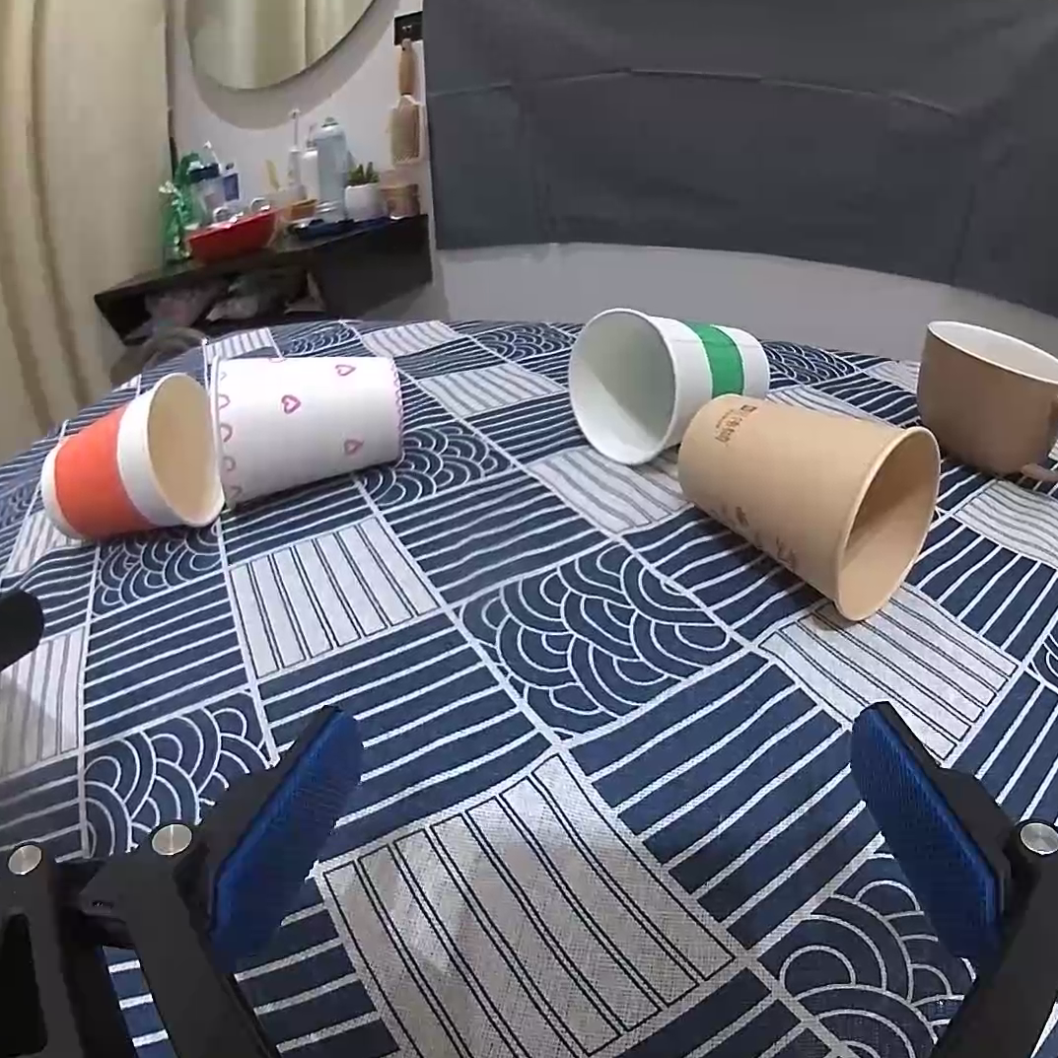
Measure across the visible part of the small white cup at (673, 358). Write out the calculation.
Actual size ≈ 9.3 cm
Edge pixels: (575, 415), (729, 327)
Size in the image = sqrt((729 - 575)^2 + (415 - 327)^2) = 177 px
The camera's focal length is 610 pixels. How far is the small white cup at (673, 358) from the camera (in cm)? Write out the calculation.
Depth = focal length * actual size / size in the image = 610 * 9.3 / 177 = 32.1 cm
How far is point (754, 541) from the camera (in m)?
0.22
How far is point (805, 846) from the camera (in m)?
0.13
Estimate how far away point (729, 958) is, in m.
0.11
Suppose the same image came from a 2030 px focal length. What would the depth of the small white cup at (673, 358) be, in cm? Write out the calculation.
Depth = focal length * actual size / size in the image = 2030 * 9.3 / 177 = 106.7 cm
